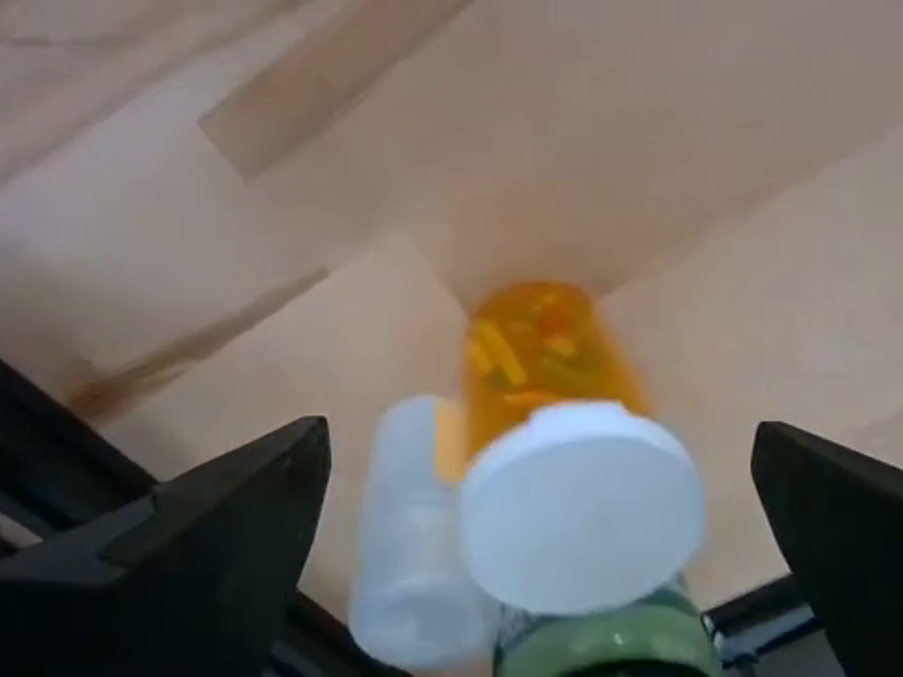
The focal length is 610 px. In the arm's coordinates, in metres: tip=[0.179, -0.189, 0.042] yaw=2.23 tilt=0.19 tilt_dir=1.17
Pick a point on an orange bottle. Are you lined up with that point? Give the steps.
Orange bottle: at (535, 367)
Spot straight below the gripper: (554, 449)
Offset right in the picture ≈ 0.001 m
Offset up in the picture ≈ -0.003 m
Picture right, in the arm's axes = (cos(yaw), sin(yaw)) = (cos(2.23), sin(2.23)) = (-0.612, 0.790)
Picture up, in the arm's axes = (-sin(yaw), cos(yaw)) = (-0.790, -0.612)
Move = offset right * picture right + offset up * picture up = 0.001 * (-0.612, 0.790) + (-0.003) * (-0.790, -0.612) = (0.002, 0.003) m
Target = tip + move = (0.179, -0.189) + (0.002, 0.003) = (0.181, -0.186) m
Length of the move = sqrt(0.002^2 + 0.003^2) = 0.004 m
Lined up (within 0.02 m)? 0.004 < 0.02, so yes
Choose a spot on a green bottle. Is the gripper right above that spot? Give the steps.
Green bottle: at (608, 638)
Spot straight below the gripper: (554, 449)
Offset right in the picture ≈ 0.015 m
Offset up in the picture ≈ -0.054 m
Picture right, in the arm's axes = (cos(yaw), sin(yaw)) = (cos(2.23), sin(2.23)) = (-0.612, 0.790)
Picture up, in the arm's axes = (-sin(yaw), cos(yaw)) = (-0.790, -0.612)
Move = offset right * picture right + offset up * picture up = 0.015 * (-0.612, 0.790) + (-0.054) * (-0.790, -0.612) = (0.033, 0.045) m
Target = tip + move = (0.179, -0.189) + (0.033, 0.045) = (0.212, -0.144) m
Length of the move = sqrt(0.033^2 + 0.045^2) = 0.056 m
Lined up (within 0.02 m)? 0.056 >= 0.02, so no
